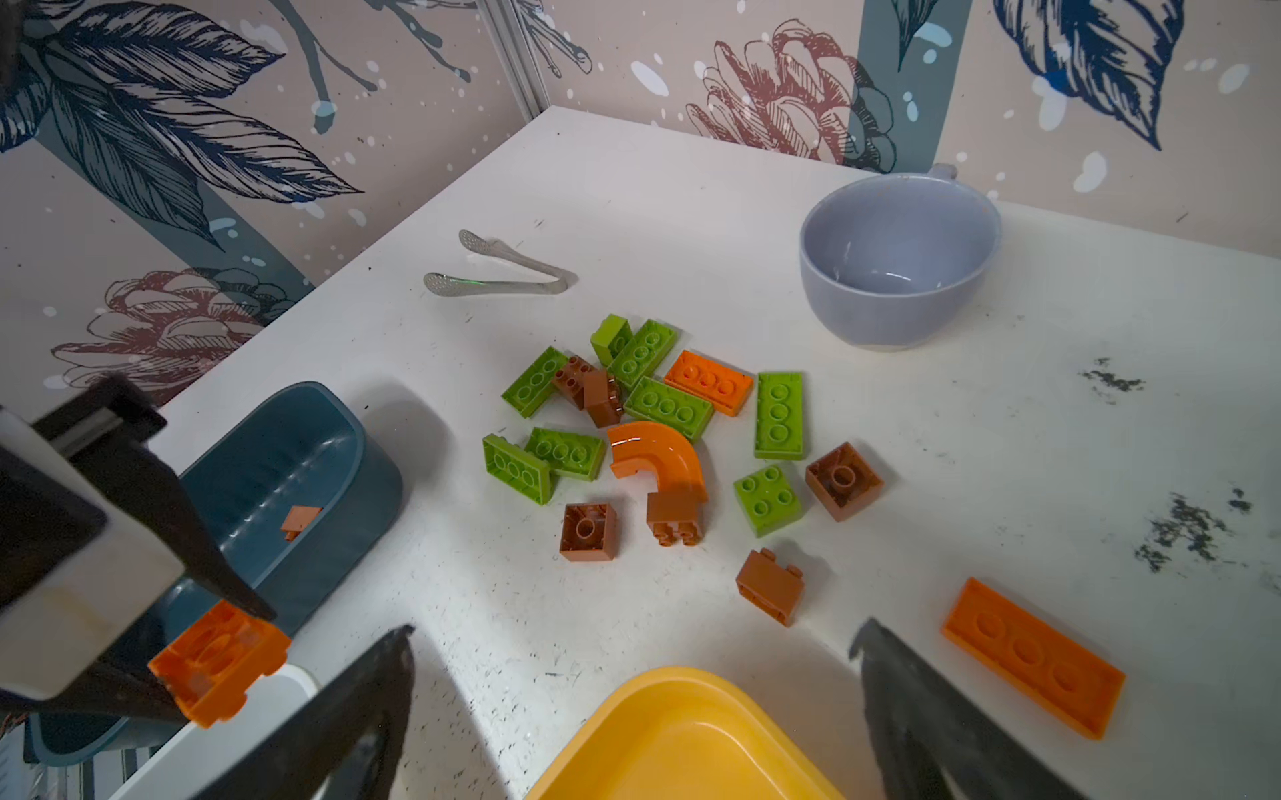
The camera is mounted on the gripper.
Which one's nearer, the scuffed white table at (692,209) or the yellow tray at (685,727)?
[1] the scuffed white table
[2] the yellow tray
[2]
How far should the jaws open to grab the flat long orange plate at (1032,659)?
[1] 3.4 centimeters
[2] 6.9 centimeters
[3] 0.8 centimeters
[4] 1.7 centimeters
[1]
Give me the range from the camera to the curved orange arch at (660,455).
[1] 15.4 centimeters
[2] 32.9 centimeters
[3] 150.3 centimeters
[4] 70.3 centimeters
[2]
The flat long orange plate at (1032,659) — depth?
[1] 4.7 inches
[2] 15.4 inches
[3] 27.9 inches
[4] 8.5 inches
[4]
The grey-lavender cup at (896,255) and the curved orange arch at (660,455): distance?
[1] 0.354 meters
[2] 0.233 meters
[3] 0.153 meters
[2]
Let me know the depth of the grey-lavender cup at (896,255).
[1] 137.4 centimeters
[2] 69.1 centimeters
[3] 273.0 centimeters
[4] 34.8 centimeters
[4]
